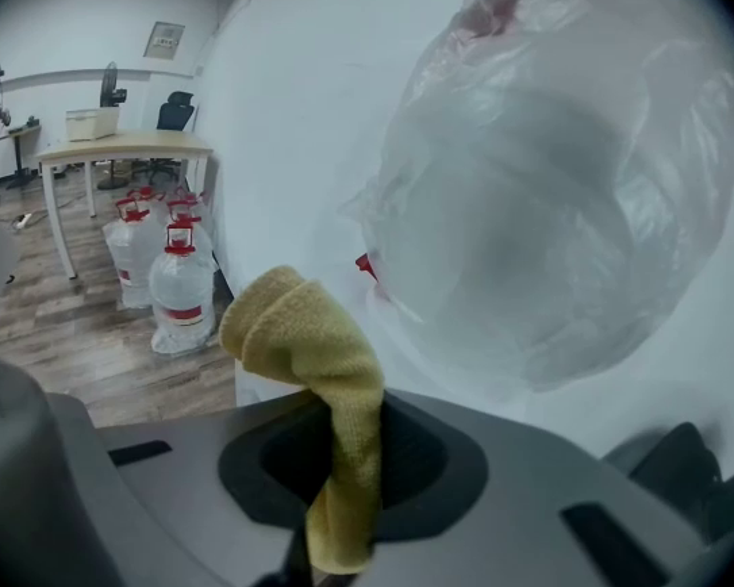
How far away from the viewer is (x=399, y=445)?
0.255ft

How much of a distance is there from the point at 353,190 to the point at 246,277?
0.66 m

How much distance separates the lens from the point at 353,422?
82 mm

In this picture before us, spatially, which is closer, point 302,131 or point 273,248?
point 302,131

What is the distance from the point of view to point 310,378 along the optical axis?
0.284ft

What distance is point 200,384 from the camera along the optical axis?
0.67m

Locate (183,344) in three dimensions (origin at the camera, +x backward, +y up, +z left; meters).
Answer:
(-0.707, -0.230, 0.811)

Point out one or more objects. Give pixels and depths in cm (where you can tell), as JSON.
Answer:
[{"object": "cloth", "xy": [310, 345], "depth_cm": 8.3}, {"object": "wrapped bottle", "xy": [558, 191]}]

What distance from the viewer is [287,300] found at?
8.3 cm

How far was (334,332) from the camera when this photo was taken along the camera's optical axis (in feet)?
0.28

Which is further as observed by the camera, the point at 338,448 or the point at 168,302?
the point at 168,302

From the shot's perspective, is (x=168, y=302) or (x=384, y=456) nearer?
(x=384, y=456)

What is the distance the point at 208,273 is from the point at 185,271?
0.11 m

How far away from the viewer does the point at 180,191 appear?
0.79 metres

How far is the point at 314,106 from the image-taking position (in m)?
0.42

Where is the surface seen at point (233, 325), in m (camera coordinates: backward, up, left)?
(-0.084, -0.015, 0.062)

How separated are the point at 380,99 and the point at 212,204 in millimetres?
1216

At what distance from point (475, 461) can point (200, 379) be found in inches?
39.87
